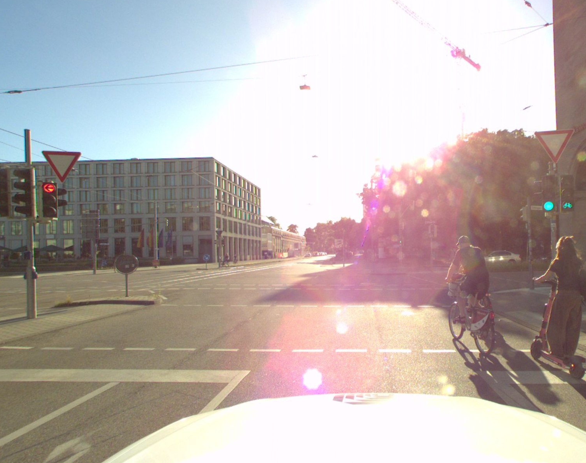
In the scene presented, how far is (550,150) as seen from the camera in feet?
24.9

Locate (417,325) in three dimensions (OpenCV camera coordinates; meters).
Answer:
(2.71, 1.99, 7.68)

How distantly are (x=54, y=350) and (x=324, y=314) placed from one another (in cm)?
531

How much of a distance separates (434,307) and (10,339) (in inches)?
367

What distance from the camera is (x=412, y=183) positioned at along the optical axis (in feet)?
159

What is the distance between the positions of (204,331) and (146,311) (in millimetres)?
3796

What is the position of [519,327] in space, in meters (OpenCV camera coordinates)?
(4.69, 1.95, 7.02)

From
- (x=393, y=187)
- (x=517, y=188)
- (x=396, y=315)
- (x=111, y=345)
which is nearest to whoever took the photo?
(x=111, y=345)

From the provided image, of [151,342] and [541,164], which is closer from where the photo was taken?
[151,342]

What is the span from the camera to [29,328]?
8853mm

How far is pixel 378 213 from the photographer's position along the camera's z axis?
4782cm

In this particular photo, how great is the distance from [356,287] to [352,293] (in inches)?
90.4

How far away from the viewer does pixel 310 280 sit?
2064cm

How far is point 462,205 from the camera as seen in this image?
1525 inches

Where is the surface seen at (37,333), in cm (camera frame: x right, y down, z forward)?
(-481, 198, 822)

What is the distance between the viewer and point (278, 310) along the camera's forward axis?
407 inches

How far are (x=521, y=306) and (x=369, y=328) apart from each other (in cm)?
485

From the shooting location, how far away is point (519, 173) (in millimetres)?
39360

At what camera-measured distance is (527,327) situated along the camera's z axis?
23.0ft

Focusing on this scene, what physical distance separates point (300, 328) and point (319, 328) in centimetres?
38

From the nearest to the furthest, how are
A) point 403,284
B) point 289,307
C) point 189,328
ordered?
1. point 189,328
2. point 289,307
3. point 403,284

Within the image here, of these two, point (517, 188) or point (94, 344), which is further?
point (517, 188)

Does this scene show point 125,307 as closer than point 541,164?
Yes
